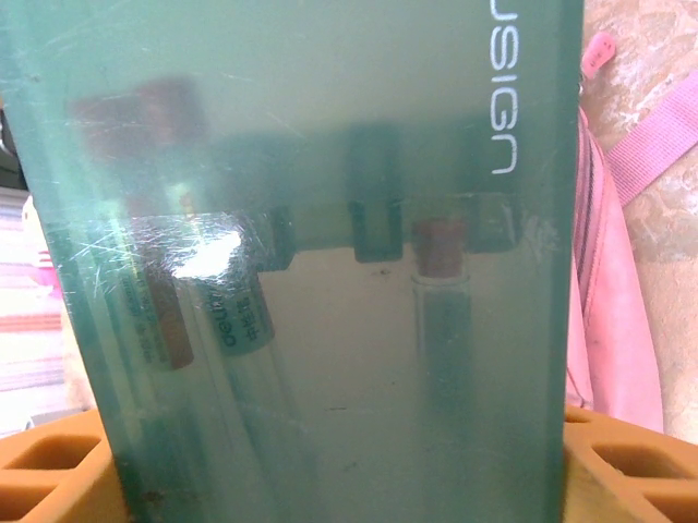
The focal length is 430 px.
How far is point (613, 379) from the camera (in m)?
0.213
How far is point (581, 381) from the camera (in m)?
0.222
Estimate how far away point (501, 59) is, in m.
0.049
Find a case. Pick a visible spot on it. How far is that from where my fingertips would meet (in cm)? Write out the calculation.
Where the fingertips would meet: at (349, 413), depth ≈ 9.4 cm
Case: at (328, 274), depth ≈ 5.5 cm
Forward = object depth − fingertip depth = 5.5 − 9.4 = -3.9 cm
Right of the fingertips ≈ -0.3 cm
Down from the fingertips ≈ -3.2 cm
Total distance = √(forward² + right² + down²) = √((-3.9)² + (-0.3)² + (-3.2)²) = 5.1 cm
